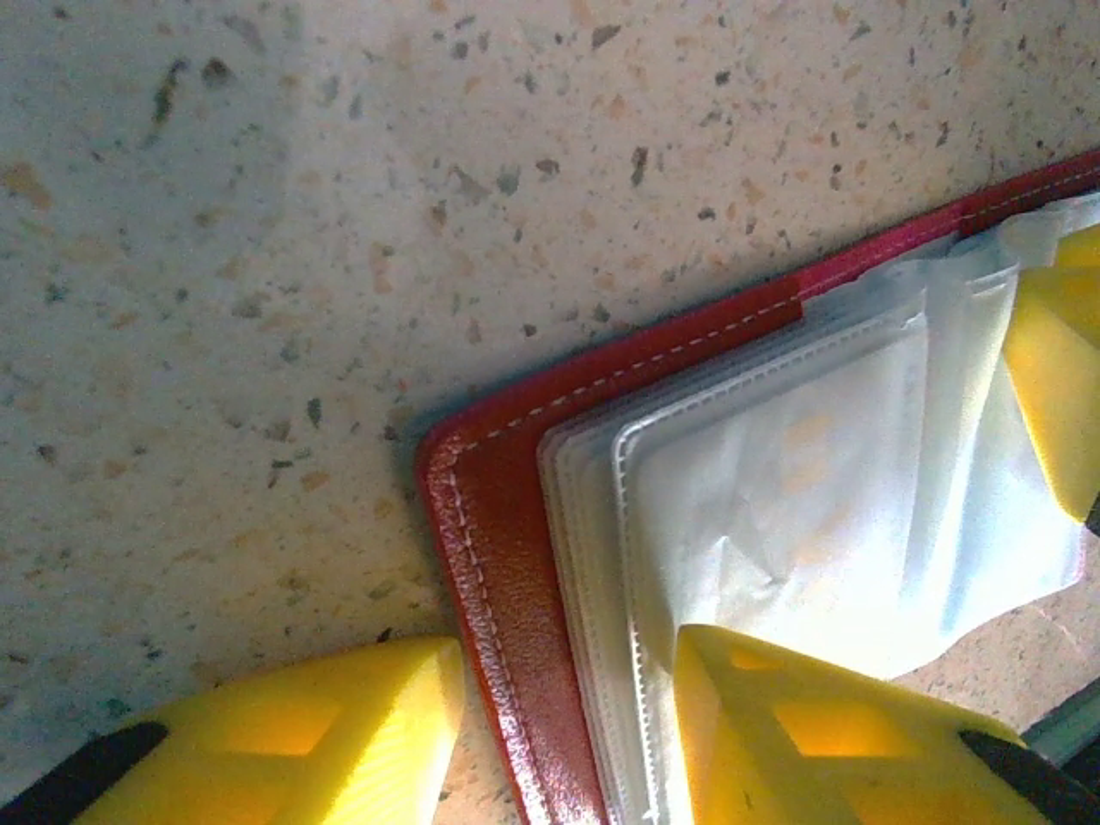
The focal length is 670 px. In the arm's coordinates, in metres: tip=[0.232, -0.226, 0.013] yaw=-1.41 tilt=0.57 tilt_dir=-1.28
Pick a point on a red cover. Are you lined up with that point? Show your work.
Red cover: at (475, 464)
Where the gripper would land: (559, 657)
Offset right in the picture ≈ -0.011 m
Offset up in the picture ≈ 0.032 m
Picture right, in the arm's axes = (cos(yaw), sin(yaw)) = (cos(-1.41), sin(-1.41)) = (0.160, -0.987)
Picture up, in the arm's axes = (-sin(yaw), cos(yaw)) = (0.987, 0.160)
Move = offset right × picture right + offset up × picture up = -0.011 × (0.160, -0.987) + 0.032 × (0.987, 0.160) = (0.030, 0.016) m
New position = tip + move = (0.232, -0.226) + (0.030, 0.016) = (0.262, -0.210) m
Length of the move = √(0.030² + 0.016²) = 0.034 m
Lined up (within 0.02 m)? 0.034 ≥ 0.02, so no
